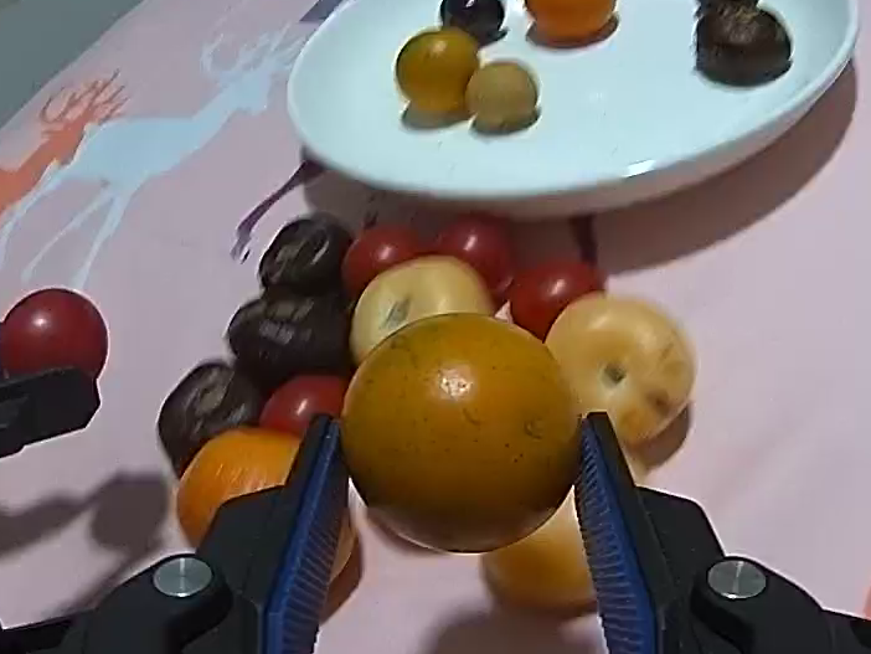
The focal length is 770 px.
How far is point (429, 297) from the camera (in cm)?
22.1
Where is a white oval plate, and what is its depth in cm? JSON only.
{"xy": [633, 127], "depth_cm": 29.8}
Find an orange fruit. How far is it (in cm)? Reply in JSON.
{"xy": [460, 428], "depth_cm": 10.8}
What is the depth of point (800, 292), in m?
0.224
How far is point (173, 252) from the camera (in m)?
0.330
